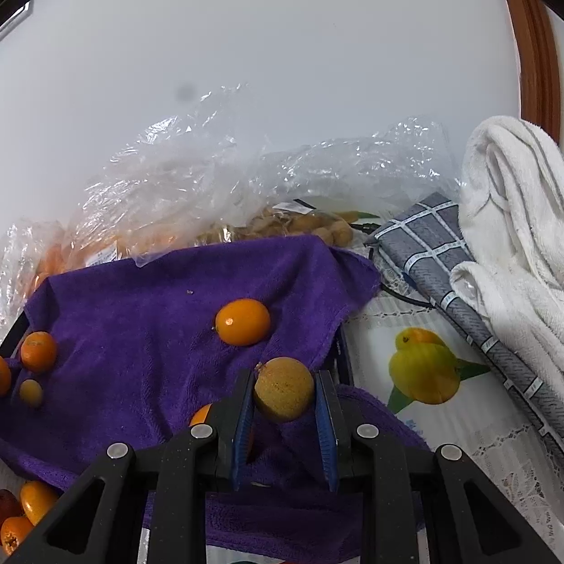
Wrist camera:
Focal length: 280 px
### distance from camera to the round yellow-brown fruit at x=284, y=396? In mm, please. A rough figure will do.
The distance between the camera and the round yellow-brown fruit at x=284, y=396 comes out to 101 mm.

### How far is the grey checked cloth at x=513, y=364 from me, looking through this camera? In mm, please. A rough figure will do.
The distance from the camera to the grey checked cloth at x=513, y=364 is 125 mm.

### Does the round yellow-brown fruit at x=284, y=396 surpass 60 mm in width? True or false?
False.

### What is the depth value of the kumquat at x=244, y=322? In mm, please. A rough figure will do.
The z-distance from the camera to the kumquat at x=244, y=322 is 176 mm.

